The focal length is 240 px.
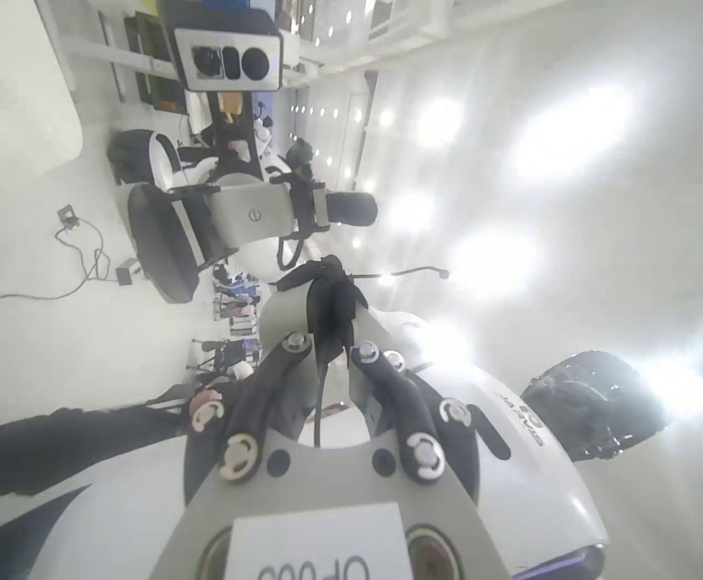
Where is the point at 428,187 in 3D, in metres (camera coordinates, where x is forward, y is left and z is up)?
(4.472, -1.656, 1.840)

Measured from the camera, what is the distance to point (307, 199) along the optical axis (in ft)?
0.563

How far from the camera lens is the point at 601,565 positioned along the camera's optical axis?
287mm

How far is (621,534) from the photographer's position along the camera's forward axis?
8.591ft

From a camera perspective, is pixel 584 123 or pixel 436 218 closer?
pixel 584 123

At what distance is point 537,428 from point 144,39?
3.151 meters

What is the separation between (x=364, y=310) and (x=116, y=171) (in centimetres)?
235.0

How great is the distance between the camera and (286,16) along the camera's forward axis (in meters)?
4.964

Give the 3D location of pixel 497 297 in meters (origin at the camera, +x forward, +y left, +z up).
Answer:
(3.645, -2.380, -0.136)

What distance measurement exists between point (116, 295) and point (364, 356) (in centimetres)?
217.7

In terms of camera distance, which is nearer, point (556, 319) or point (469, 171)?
point (556, 319)

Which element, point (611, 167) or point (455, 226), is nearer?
point (611, 167)

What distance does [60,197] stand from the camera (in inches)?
47.56

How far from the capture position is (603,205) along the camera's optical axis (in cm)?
271.0

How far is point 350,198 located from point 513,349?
427.6 cm

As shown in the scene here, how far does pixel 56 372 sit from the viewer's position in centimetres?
114.7

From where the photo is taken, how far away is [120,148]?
65.40 inches

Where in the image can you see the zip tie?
[407, 272]
